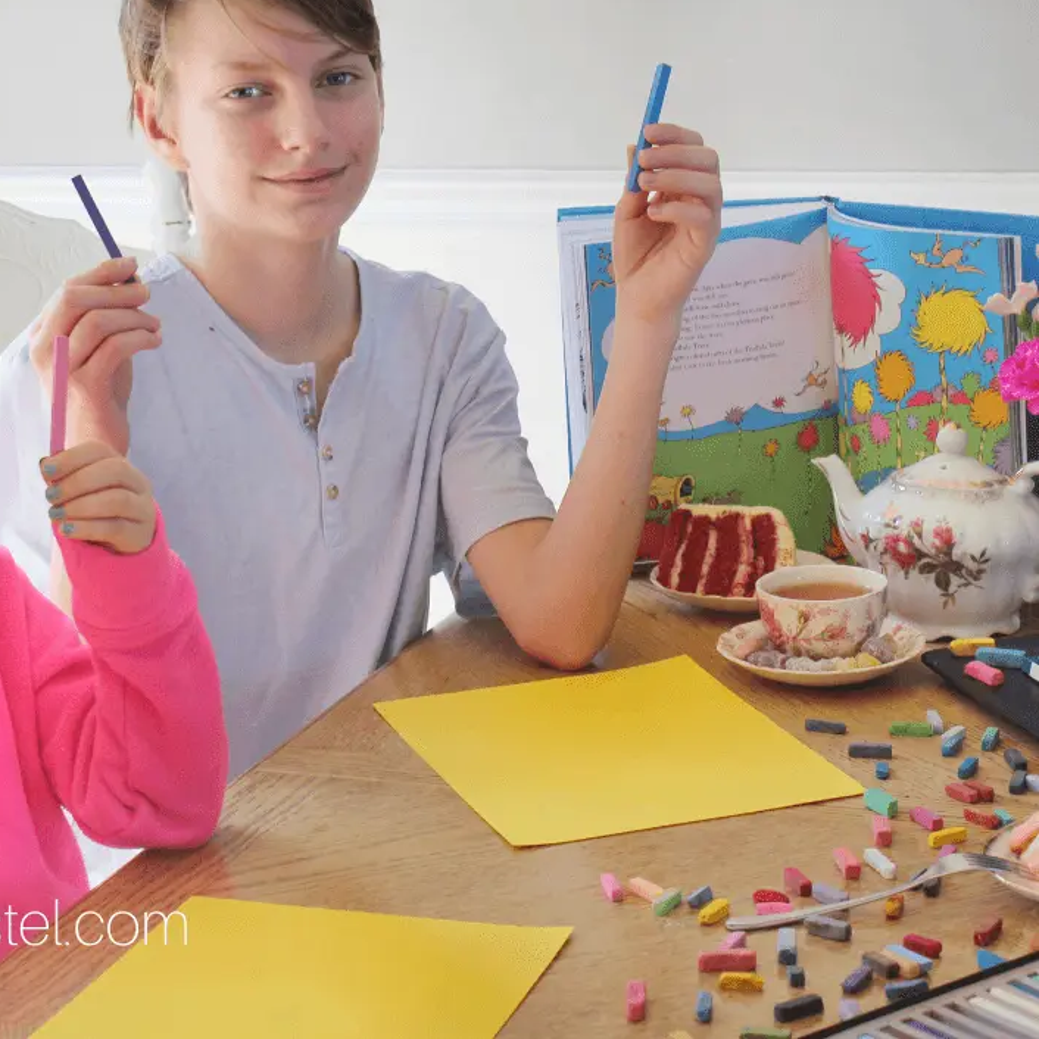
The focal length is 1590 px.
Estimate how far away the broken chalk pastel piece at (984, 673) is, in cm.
104.6
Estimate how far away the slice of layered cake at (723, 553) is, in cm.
128.4
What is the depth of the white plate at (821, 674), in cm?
107.4
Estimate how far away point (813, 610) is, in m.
1.09
